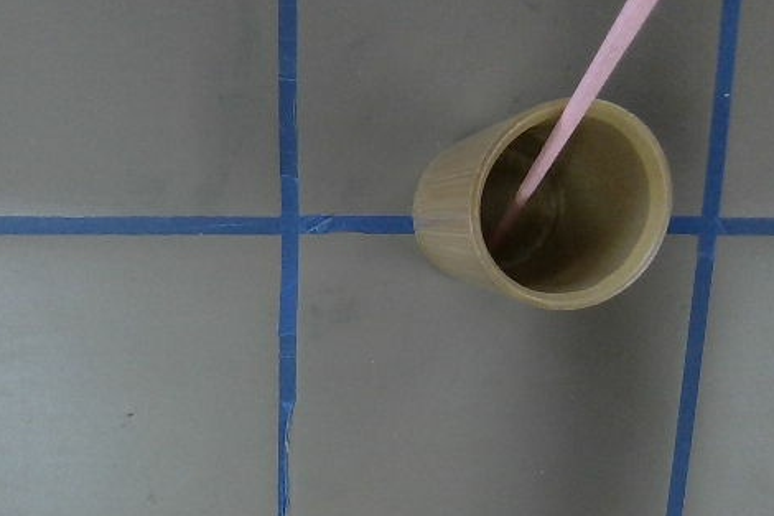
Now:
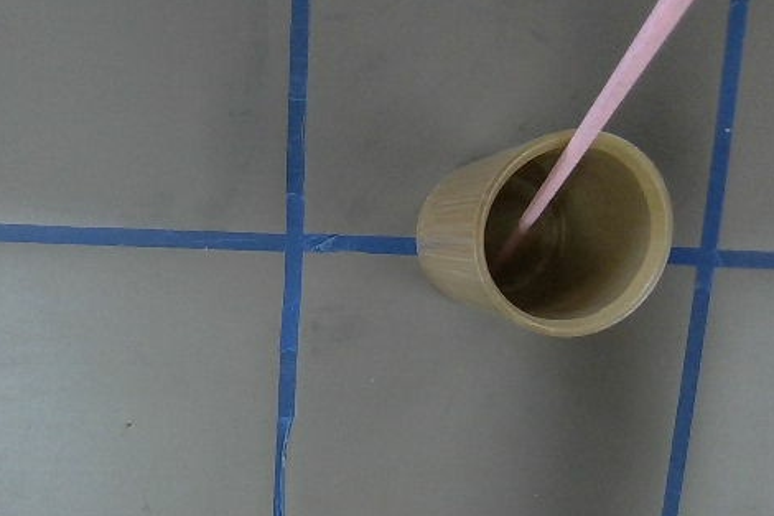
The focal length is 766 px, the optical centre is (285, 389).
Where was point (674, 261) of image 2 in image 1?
[675, 230]
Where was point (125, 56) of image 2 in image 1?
[112, 42]
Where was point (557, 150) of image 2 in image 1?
[551, 121]
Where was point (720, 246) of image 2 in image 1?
[722, 213]
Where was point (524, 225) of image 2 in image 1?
[521, 198]
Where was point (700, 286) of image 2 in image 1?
[703, 254]
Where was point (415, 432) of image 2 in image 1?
[418, 413]
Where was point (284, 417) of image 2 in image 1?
[285, 402]
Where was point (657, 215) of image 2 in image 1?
[655, 182]
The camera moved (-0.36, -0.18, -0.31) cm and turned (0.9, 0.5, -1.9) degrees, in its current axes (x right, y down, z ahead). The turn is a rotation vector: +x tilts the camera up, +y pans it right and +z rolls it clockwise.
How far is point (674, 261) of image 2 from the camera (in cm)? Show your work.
Same point in image 1: (675, 230)
Lens distortion: small
With the camera's turn undone = (675, 230) rotated by (-0.9, -0.5, 1.9) degrees = (670, 256)
Parallax in y = 256 - 261 = -5 px, too small to triangulate
Depth by eye ~ 43.6 cm
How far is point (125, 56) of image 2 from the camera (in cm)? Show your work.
Same point in image 1: (112, 42)
Lens distortion: small
With the camera's turn undone = (112, 42) rotated by (-0.9, -0.5, 1.9) degrees = (118, 50)
Parallax in x = 118 - 125 = -7 px, too small to triangulate
Depth by eye ~ 41.1 cm
